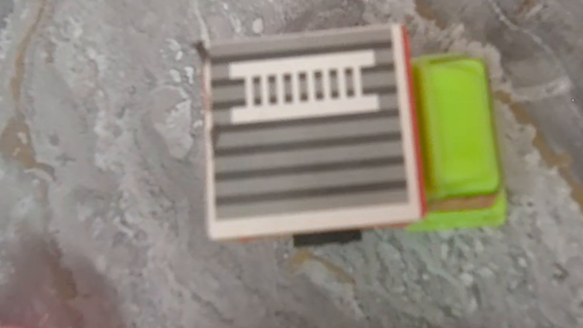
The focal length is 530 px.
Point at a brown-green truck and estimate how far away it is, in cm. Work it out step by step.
Location: (310, 130)
Endpoints: (206, 141), (493, 121)
Apparent span = √((493 − 206)² + (141 − 121)²) = 288 px
Physical span ≈ 4.3 cm
Distance from the camera = focal length × physical span / apparent span = 530 × 4.3 / 288 = 7.9 cm
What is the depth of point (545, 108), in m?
0.109
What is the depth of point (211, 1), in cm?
11.6
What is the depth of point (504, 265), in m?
0.104
